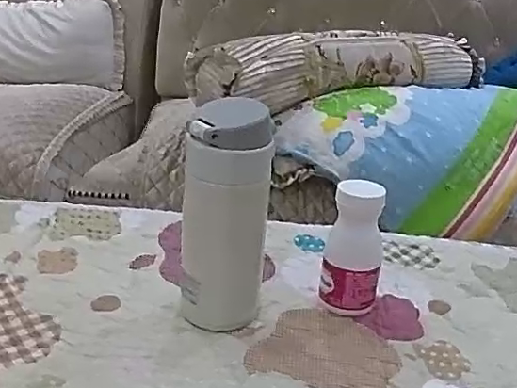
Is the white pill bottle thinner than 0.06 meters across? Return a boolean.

true

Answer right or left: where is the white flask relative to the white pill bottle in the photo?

left

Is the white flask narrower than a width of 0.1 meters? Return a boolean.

true

